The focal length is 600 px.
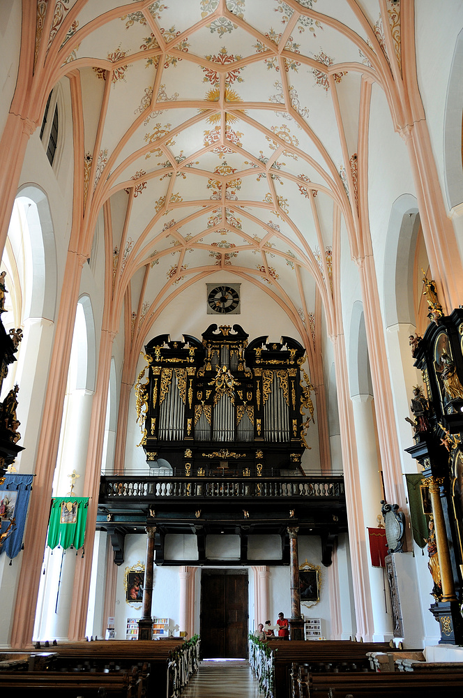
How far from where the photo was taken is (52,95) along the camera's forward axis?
1212cm

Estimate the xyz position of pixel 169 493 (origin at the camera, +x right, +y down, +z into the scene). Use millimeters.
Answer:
(-1722, 4037, 16625)

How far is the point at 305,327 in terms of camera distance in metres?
21.9

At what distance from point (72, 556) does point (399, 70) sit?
12.0m

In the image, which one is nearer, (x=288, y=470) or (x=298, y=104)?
(x=298, y=104)

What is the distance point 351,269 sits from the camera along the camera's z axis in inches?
601

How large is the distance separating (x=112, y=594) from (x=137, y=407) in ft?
19.2

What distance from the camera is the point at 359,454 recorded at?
14.6 meters

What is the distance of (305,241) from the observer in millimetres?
17969

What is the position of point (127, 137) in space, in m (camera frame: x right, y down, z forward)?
(-2.54, -5.15, 14.49)

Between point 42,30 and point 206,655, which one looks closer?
point 42,30

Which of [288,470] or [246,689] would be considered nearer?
[246,689]

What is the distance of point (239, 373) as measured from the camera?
19797 millimetres

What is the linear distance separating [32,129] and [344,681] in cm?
897

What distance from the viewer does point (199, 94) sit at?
1476 centimetres

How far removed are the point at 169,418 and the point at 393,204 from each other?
1054 centimetres

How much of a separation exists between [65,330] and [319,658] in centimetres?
780

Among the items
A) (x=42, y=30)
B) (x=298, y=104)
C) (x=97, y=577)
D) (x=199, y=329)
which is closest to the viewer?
(x=42, y=30)

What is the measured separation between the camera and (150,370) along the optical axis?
19766 millimetres

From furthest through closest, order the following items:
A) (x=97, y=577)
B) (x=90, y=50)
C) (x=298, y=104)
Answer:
1. (x=97, y=577)
2. (x=298, y=104)
3. (x=90, y=50)

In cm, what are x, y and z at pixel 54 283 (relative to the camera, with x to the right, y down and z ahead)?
(-369, -137, 1240)

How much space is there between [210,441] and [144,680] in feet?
40.2

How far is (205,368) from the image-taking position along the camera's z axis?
1995 cm
